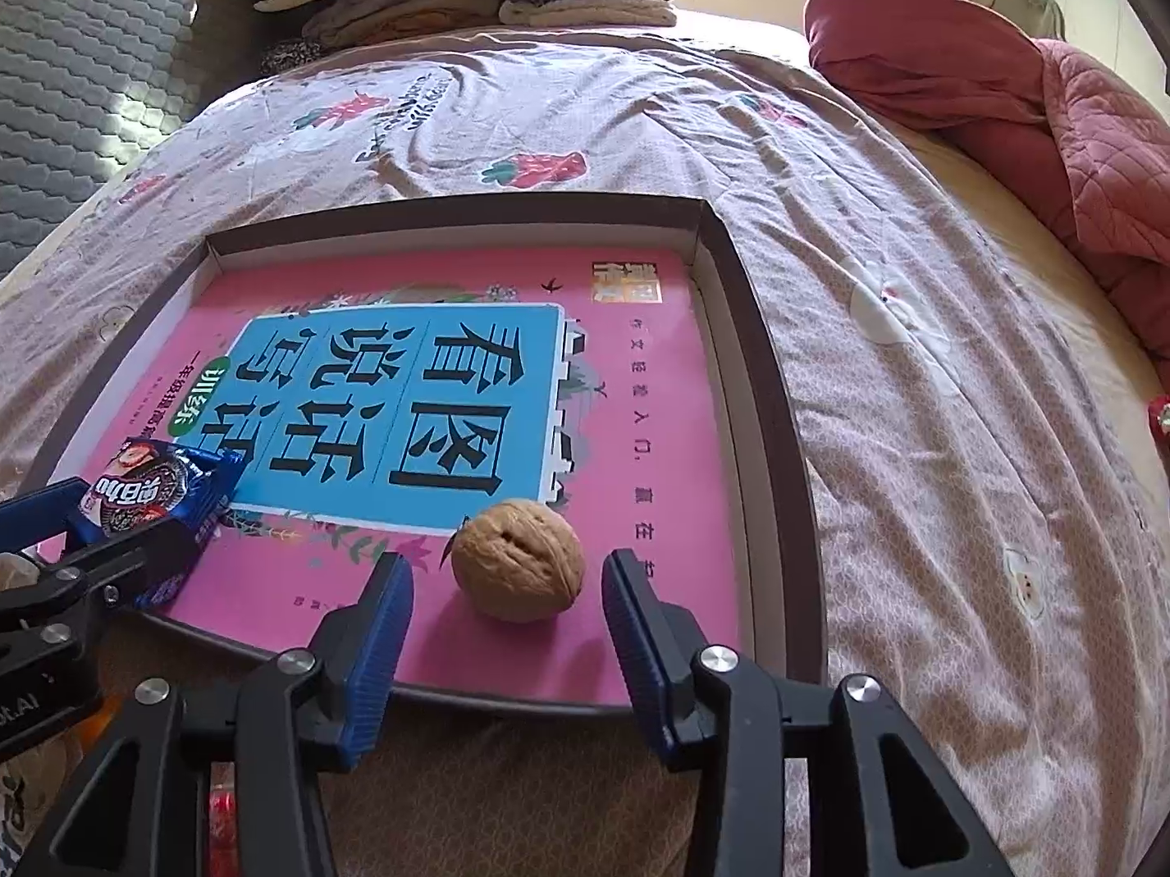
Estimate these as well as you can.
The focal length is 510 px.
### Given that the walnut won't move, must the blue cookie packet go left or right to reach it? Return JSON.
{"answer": "right"}

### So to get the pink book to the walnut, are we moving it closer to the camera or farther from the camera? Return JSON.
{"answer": "closer"}

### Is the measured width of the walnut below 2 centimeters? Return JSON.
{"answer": false}

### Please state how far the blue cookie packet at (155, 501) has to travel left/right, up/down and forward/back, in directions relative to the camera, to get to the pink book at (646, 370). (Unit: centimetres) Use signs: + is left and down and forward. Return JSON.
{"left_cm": -17.4, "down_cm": -4.8, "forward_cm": 4.7}

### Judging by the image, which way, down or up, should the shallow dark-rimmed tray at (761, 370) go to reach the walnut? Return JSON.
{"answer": "down"}

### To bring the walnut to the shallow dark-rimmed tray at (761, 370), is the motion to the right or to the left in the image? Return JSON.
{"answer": "right"}

